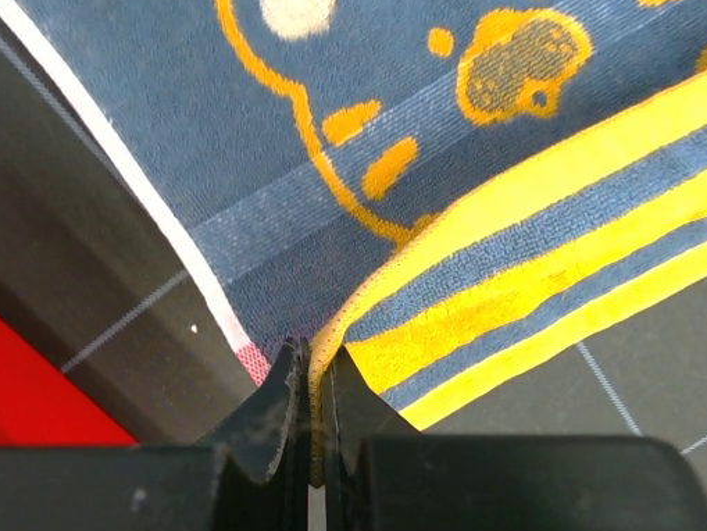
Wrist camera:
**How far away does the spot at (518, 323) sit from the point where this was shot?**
8.3 inches

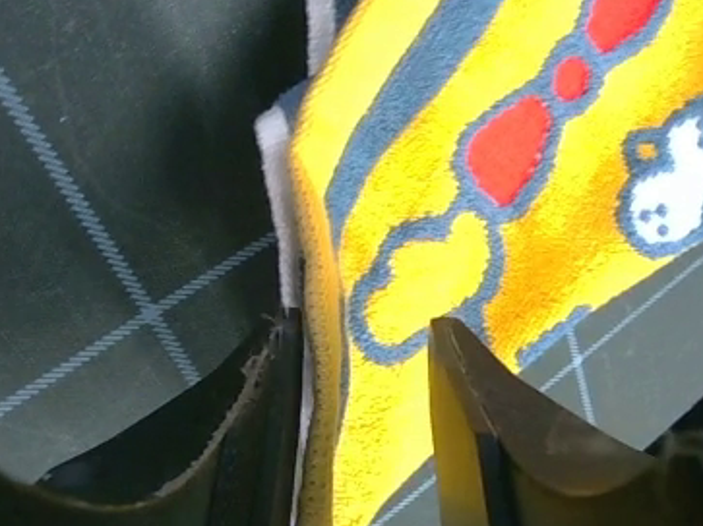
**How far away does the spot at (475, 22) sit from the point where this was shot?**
6.2 inches

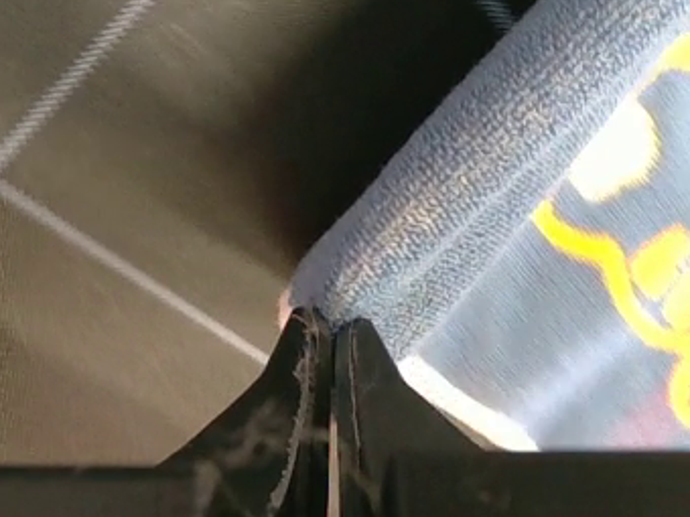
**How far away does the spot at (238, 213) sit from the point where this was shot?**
7.5 inches

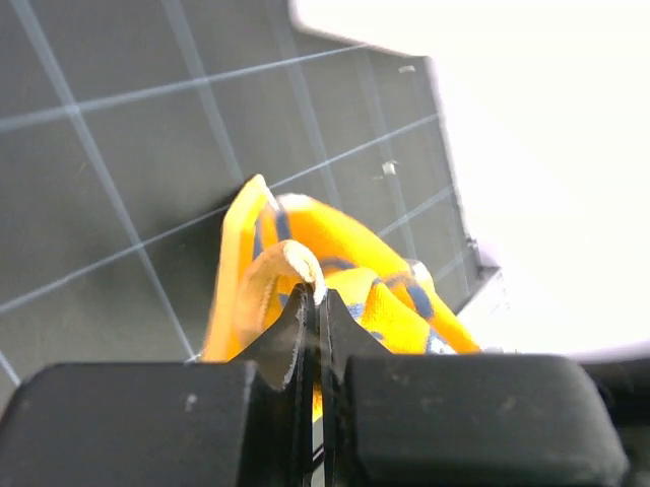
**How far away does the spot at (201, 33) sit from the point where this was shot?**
13.4 inches

